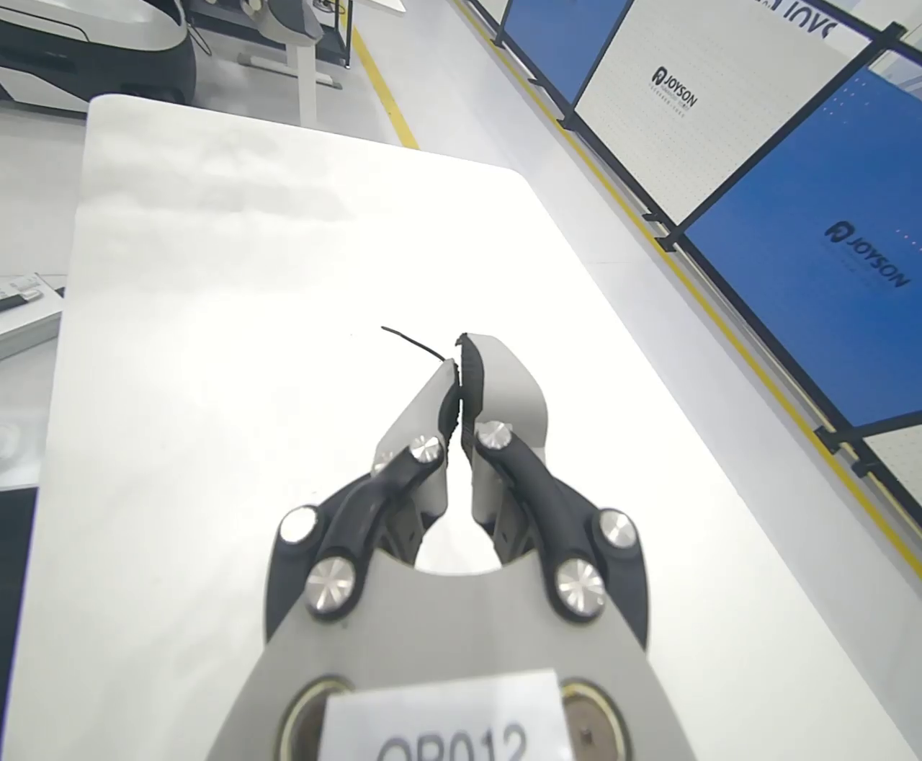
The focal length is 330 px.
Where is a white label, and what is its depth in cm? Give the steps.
Position in the image: (510, 717)
Edge pixels: (325, 715), (563, 715)
Apparent size = 563 - 325 = 238 px
Physical size ≈ 3.3 cm
Distance from the camera = focal length · physical size / apparent size = 330 · 3.3 / 238 = 4.6 cm
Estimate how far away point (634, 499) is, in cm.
33.2
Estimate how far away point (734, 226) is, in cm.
183.0
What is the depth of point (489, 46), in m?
2.823
